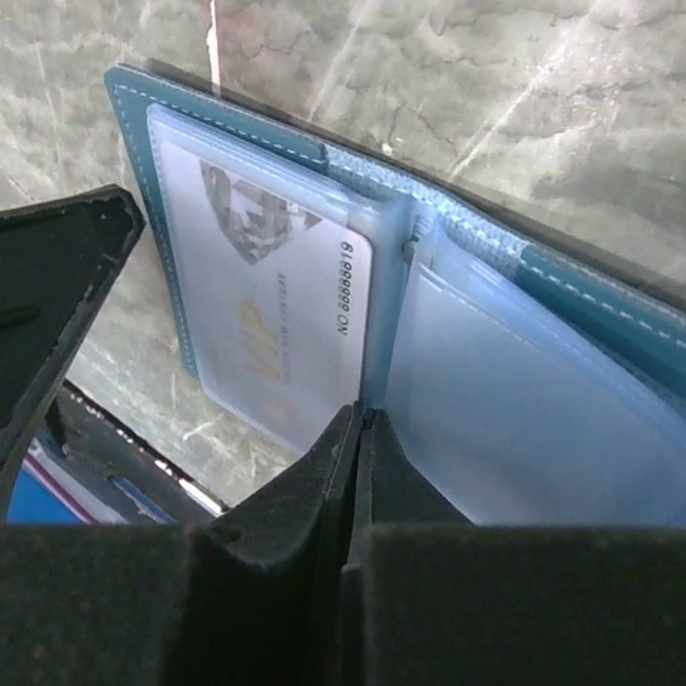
What's the horizontal offset of the pocket from the tool tip in this view, in centimetres? A rough figure will do. -> Close to 4 centimeters right.
distance camera the pocket
Use centimetres. A rough figure will do. -> Around 12 centimeters.
